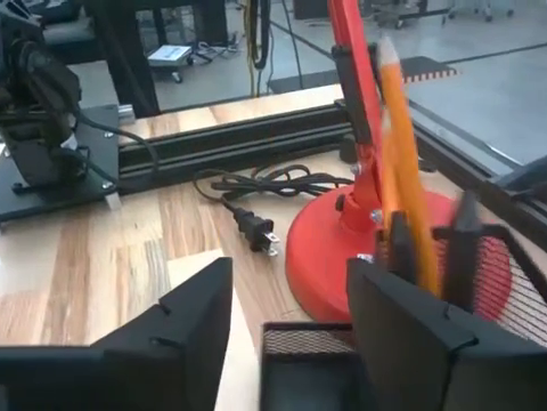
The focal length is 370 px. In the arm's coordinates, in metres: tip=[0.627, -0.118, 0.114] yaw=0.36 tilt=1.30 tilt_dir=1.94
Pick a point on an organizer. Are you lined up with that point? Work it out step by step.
Organizer: pixel (528, 299)
Spot straight below the gripper: below the image
Gap right in the image: about 0.161 m
Gap up in the image: about 0.078 m
Image right, in the arm's axes = (cos(yaw), sin(yaw)) = (cos(0.36), sin(0.36)) = (0.936, 0.352)
Image up, in the arm's axes = (-sin(yaw), cos(yaw)) = (-0.352, 0.936)
Move = gap right * image right + gap up * image up = 0.161 * (0.936, 0.352) + 0.078 * (-0.352, 0.936) = (0.123, 0.130) m
Goal = tip + move = (0.627, -0.118) + (0.123, 0.130) = (0.750, 0.012) m
Distance to move = sqrt(0.123^2 + 0.130^2) = 0.179 m
Lined up (within 0.02 m)? 0.179 >= 0.02, so no
